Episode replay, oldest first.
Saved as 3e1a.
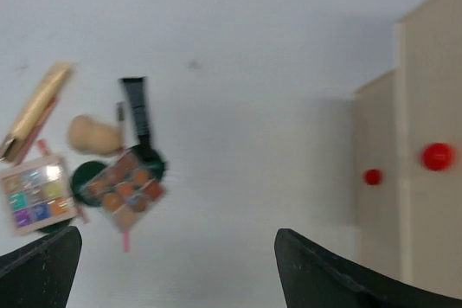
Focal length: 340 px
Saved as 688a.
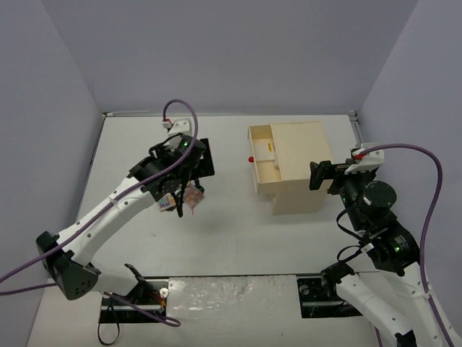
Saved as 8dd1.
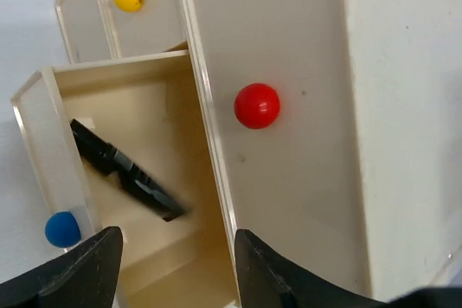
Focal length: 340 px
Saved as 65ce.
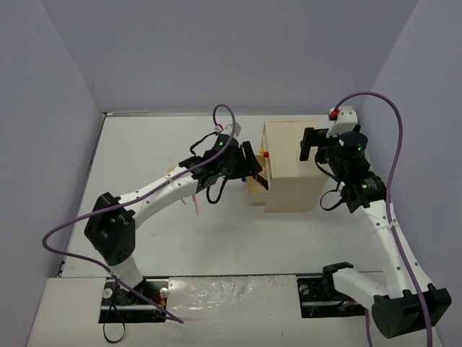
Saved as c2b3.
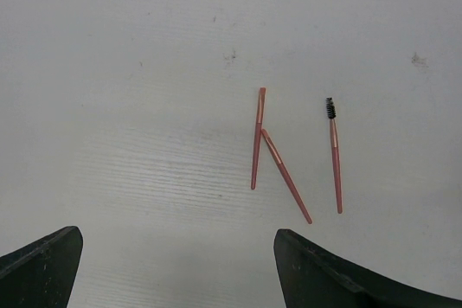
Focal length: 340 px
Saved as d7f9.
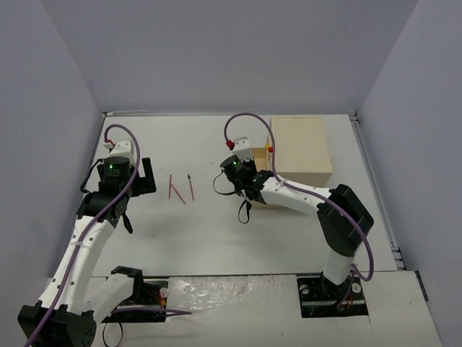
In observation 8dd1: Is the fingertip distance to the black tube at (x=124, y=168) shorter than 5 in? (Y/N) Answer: Y
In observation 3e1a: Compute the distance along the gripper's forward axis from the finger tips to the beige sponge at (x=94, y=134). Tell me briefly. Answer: 7.6 in or so.
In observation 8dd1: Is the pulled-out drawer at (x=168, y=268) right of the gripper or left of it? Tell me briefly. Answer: Left.
